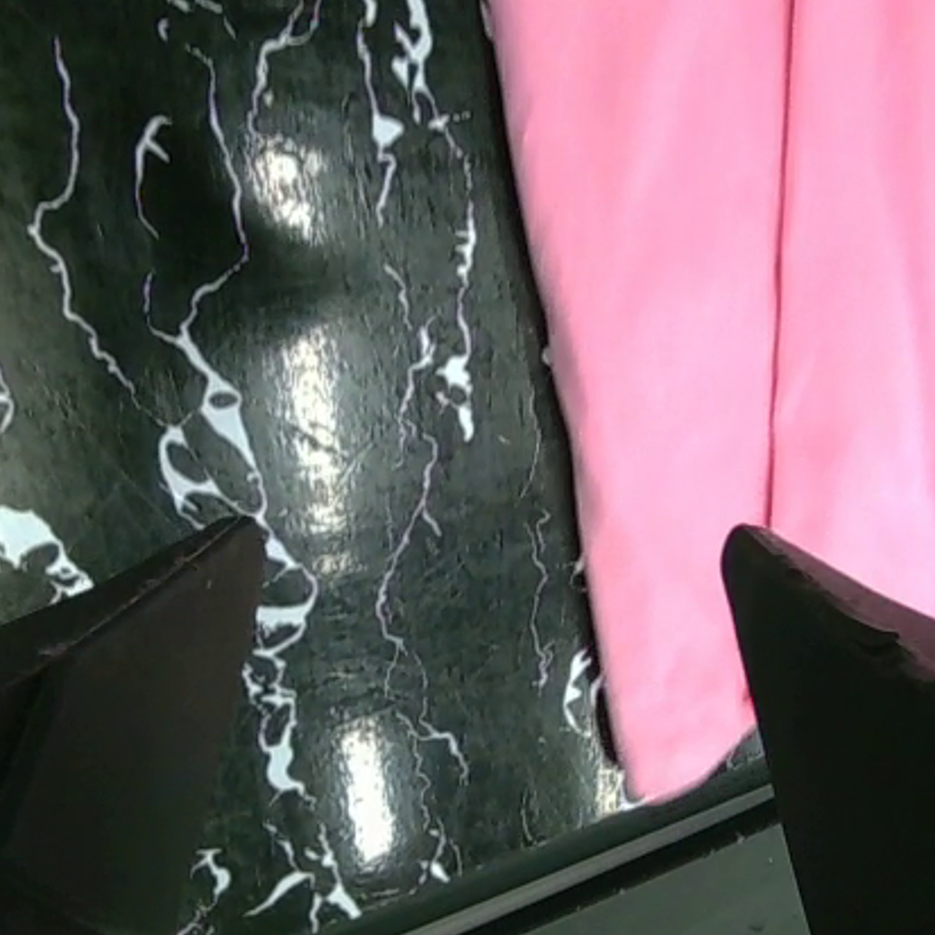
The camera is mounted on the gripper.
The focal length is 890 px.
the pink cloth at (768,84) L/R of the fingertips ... right
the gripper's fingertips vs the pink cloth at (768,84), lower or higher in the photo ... lower
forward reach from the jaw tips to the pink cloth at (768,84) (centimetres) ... 16
